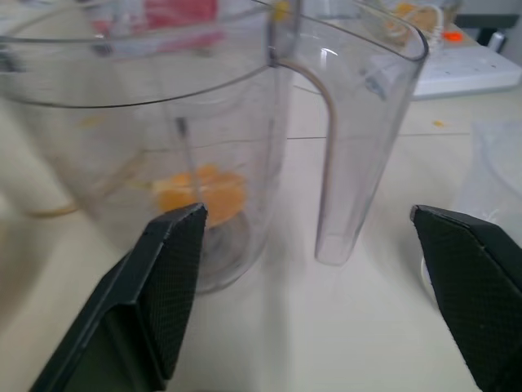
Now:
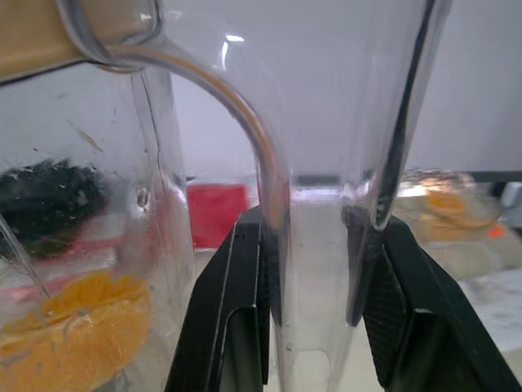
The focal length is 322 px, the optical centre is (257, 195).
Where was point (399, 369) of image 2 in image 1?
on the gripper
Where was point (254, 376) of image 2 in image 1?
on the gripper
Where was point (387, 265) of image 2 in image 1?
on the gripper
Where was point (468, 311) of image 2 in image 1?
on the gripper
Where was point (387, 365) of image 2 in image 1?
on the gripper
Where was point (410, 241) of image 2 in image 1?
on the gripper
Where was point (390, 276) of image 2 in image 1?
on the gripper
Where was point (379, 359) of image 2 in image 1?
on the gripper
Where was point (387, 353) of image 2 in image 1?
on the gripper
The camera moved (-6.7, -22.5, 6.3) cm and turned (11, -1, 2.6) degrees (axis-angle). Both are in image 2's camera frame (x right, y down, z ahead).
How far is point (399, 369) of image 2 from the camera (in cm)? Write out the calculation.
In image 1: it moves with the camera, so can't triangulate
Estimated depth: about 6.5 cm
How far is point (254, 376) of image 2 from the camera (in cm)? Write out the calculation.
In image 1: it moves with the camera, so can't triangulate
Estimated depth: about 6.8 cm
